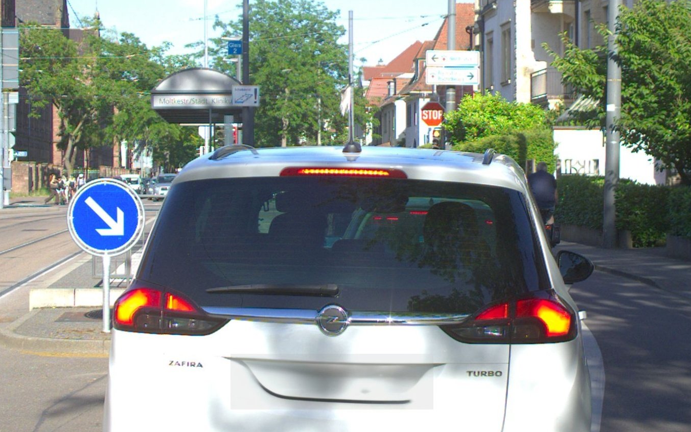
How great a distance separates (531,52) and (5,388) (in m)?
55.9

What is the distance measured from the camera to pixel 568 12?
6689cm

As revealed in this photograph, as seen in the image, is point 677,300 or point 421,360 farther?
point 677,300

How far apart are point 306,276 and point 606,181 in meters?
32.0

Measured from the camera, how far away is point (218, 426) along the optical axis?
19.7 feet

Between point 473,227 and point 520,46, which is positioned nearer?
point 473,227

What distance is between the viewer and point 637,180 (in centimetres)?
3732

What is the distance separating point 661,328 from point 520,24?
52.7 metres

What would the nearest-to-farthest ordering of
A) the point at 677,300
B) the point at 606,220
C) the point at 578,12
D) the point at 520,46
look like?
the point at 677,300
the point at 606,220
the point at 578,12
the point at 520,46

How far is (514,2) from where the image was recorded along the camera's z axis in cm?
7107

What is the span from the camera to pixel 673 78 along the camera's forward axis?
3449 cm

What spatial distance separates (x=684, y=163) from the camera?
37409 mm

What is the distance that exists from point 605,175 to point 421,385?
33319mm

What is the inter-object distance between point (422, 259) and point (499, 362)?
432 mm

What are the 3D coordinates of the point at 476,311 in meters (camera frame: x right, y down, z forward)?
(0.46, 0.33, 6.12)

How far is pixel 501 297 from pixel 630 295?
56.4 feet

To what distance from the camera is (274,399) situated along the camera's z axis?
6010mm

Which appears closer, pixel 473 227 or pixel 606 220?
pixel 473 227

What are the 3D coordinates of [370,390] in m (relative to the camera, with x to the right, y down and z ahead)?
(0.09, 0.60, 6.06)

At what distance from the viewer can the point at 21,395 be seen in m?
11.9

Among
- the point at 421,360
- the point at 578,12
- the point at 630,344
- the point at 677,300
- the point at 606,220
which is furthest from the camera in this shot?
the point at 578,12

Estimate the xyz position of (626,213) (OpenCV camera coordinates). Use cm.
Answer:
(554, -4, 3463)

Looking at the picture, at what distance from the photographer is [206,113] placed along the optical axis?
35.4 metres
